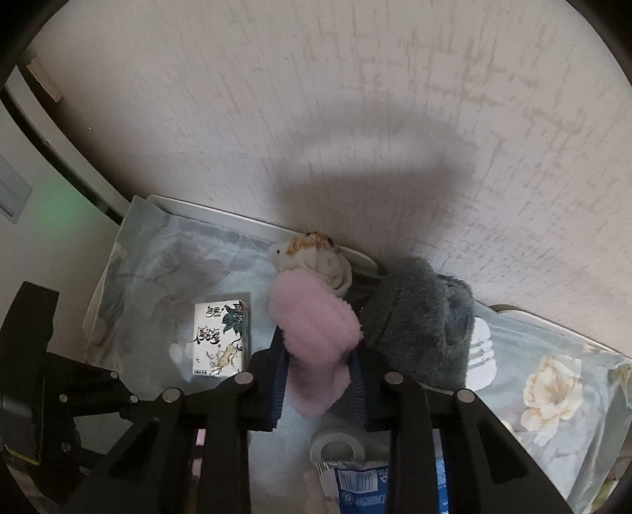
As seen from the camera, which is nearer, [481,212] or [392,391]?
[392,391]

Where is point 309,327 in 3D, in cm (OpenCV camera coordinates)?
(-0.3, 2.4, 9.8)

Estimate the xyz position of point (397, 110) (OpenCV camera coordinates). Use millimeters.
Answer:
(32, -61, 76)

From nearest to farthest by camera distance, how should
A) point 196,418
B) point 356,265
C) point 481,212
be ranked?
point 196,418 → point 481,212 → point 356,265

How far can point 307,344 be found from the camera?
3.85 inches

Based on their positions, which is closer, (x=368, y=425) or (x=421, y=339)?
(x=368, y=425)

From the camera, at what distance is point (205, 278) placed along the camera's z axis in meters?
0.221

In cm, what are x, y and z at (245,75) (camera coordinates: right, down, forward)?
(-3.2, -8.8, 8.1)

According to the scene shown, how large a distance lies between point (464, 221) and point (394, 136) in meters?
0.058

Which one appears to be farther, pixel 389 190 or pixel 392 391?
pixel 389 190

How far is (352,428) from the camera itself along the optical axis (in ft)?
0.497

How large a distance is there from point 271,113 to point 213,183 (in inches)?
3.83

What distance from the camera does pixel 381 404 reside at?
6.5cm

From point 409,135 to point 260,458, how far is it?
0.768 feet

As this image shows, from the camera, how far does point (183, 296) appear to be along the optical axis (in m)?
0.218

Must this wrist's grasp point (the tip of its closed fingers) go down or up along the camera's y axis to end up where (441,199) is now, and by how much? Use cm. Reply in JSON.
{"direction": "up", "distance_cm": 7.0}

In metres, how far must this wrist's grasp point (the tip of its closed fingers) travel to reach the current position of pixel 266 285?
0.093

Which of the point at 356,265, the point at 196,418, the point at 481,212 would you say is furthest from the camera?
the point at 356,265

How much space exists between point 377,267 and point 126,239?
0.909 feet

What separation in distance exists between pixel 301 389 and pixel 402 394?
0.209 feet

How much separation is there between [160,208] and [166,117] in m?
0.160

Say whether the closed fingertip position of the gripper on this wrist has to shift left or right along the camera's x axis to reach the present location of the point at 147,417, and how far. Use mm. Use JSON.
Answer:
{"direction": "left", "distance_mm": 51}

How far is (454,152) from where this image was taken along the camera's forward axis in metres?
0.079

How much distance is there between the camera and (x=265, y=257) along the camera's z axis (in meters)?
0.219

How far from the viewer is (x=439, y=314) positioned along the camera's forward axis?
4.61 inches

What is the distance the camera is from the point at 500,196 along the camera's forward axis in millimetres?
83

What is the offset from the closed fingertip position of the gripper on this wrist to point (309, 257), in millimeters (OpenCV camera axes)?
(-5, -43, 9)
